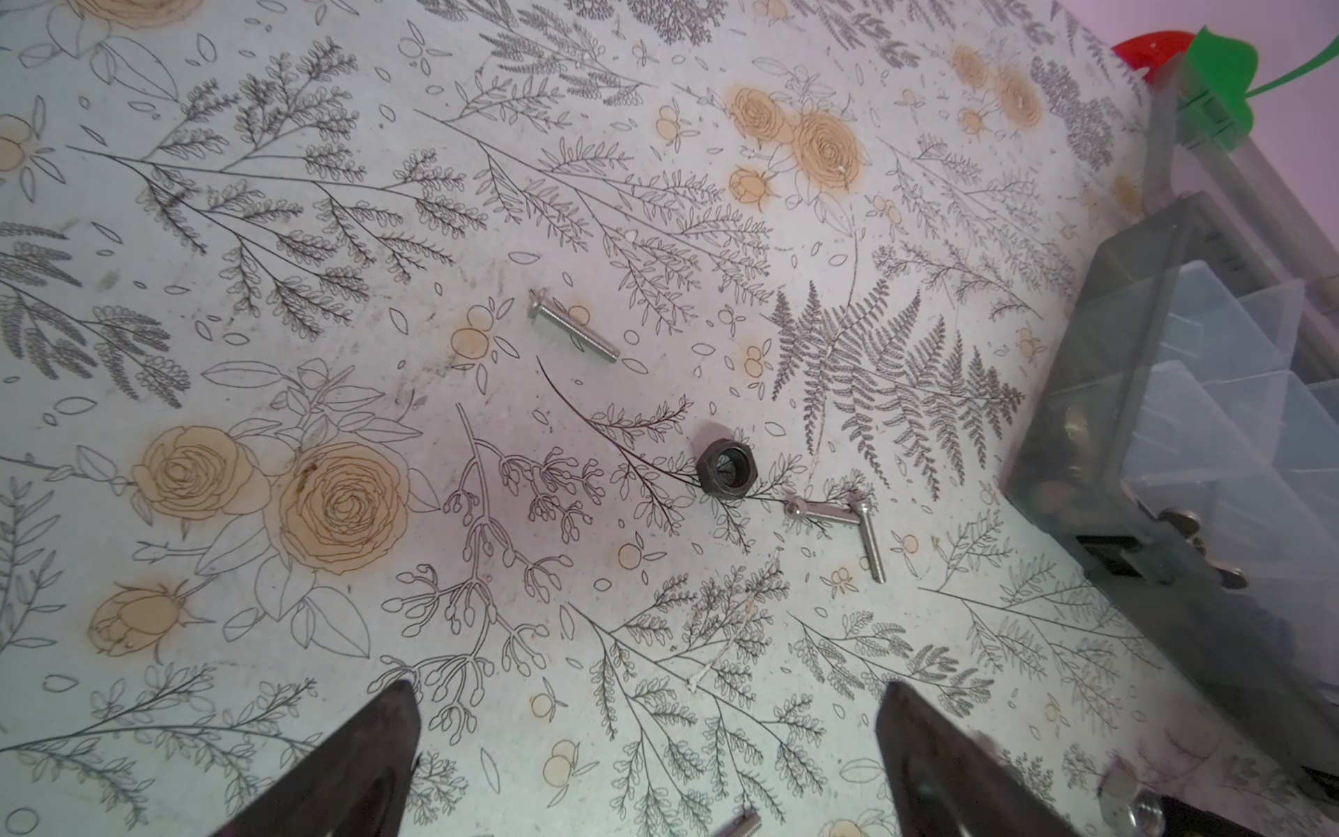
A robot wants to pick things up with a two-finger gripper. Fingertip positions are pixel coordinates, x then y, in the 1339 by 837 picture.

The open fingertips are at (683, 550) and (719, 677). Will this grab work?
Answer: No

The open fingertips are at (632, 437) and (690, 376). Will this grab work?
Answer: No

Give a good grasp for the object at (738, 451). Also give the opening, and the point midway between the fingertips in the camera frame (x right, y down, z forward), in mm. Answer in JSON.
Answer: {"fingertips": [[707, 412], [736, 528]], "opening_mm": 45, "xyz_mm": [27, 14, 190]}

